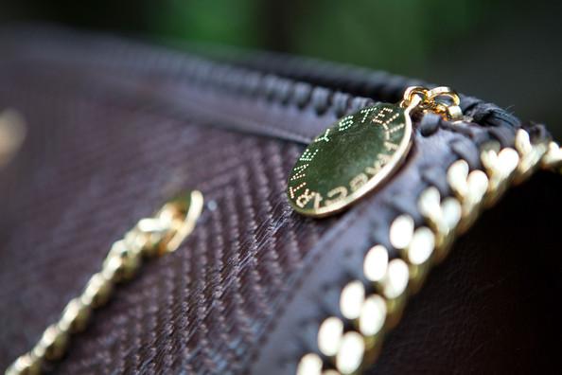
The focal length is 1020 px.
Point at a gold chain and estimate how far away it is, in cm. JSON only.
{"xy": [434, 101], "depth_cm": 23.0}
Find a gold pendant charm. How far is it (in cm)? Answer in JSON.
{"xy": [360, 151], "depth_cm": 21.1}
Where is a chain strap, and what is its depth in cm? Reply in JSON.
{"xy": [418, 255], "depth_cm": 19.9}
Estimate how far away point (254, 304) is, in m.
0.21
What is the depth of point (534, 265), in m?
0.23
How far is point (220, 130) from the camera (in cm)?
29.7
